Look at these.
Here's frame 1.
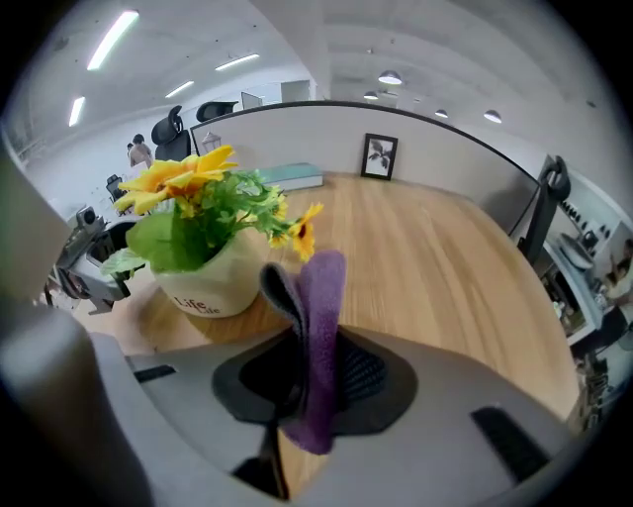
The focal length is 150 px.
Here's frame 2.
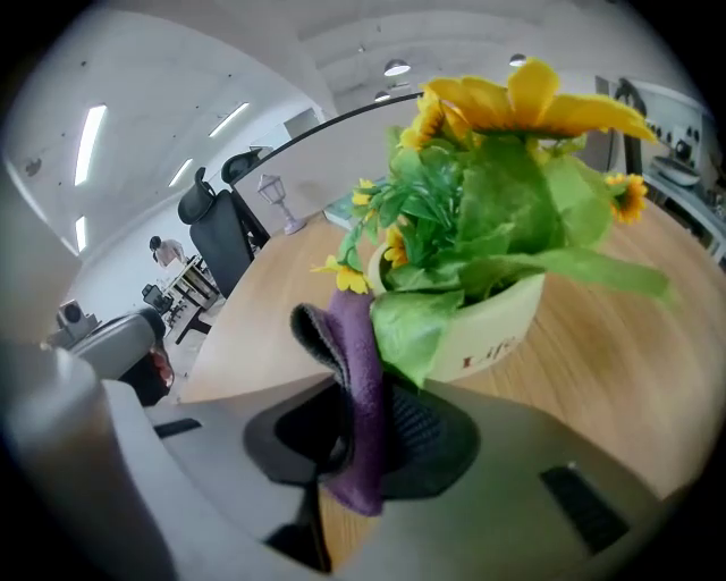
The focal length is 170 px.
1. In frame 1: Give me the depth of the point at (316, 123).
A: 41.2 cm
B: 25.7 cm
A
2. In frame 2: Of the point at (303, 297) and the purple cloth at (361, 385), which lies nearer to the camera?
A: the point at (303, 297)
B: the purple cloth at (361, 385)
B
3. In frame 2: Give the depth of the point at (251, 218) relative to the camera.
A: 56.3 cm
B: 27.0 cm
A
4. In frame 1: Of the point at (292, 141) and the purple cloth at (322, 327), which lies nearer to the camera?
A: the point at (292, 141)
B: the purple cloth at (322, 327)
B
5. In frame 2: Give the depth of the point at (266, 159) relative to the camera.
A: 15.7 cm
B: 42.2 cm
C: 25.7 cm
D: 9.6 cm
B
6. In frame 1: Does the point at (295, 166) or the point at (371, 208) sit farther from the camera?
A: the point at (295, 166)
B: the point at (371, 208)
A
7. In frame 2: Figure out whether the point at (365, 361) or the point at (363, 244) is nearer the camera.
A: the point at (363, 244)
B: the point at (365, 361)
B
